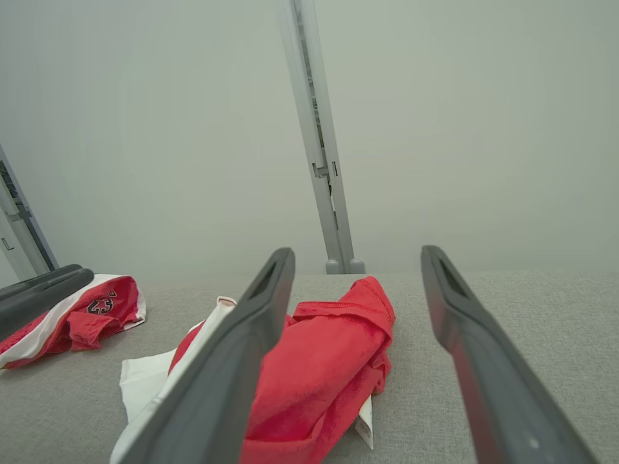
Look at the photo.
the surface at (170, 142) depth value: 903 millimetres
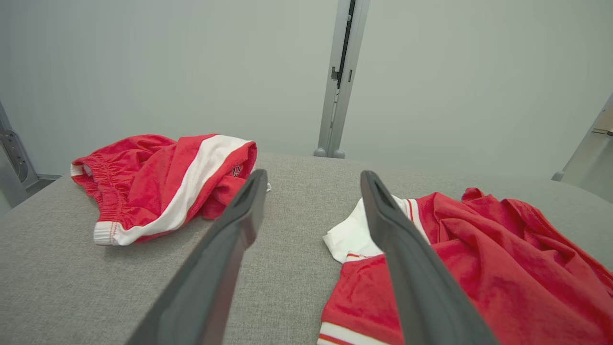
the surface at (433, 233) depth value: 278 millimetres
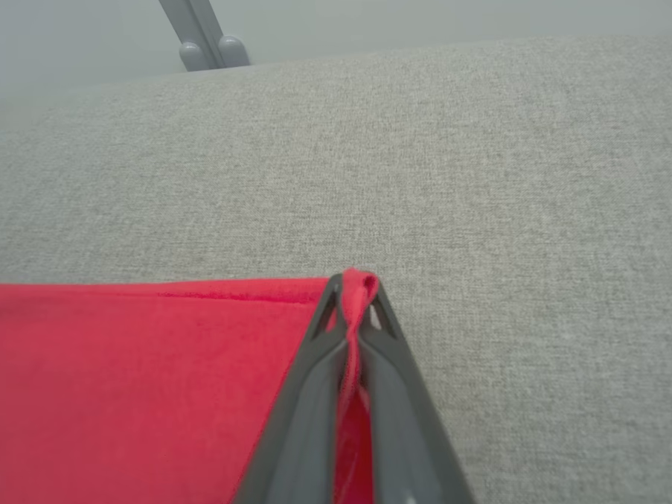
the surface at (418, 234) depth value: 162 millimetres
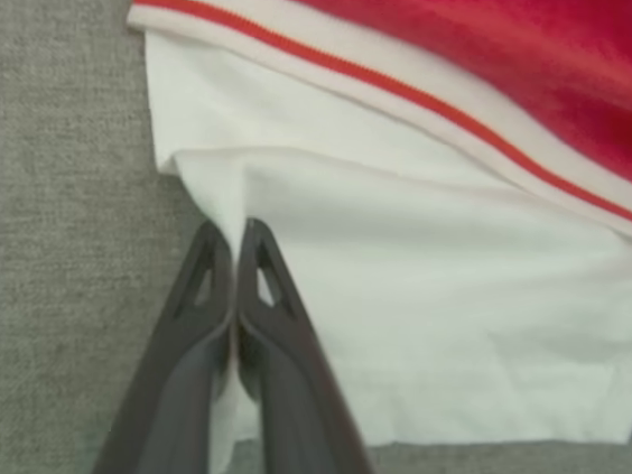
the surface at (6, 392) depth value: 104 millimetres
